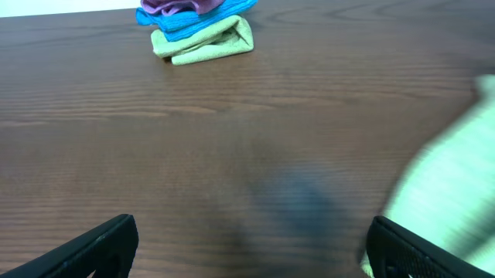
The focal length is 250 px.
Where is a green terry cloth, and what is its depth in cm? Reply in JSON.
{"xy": [224, 39], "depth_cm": 39.1}
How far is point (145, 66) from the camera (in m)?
0.39
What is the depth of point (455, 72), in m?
0.34
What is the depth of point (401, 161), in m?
0.25
